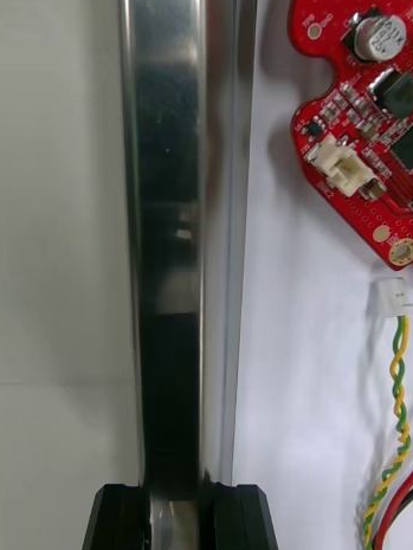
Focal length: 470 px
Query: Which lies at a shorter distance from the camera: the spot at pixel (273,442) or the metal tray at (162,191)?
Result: The metal tray at (162,191).
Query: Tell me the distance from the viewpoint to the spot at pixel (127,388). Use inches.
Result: Roughly 4.3 in.
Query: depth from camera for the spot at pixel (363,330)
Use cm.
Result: Roughly 10.4 cm.
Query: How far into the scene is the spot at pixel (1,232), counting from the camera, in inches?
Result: Roughly 3.7 in.
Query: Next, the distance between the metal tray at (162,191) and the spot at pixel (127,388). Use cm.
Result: Roughly 5.8 cm.
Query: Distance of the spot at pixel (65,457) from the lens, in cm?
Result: Roughly 11.5 cm.
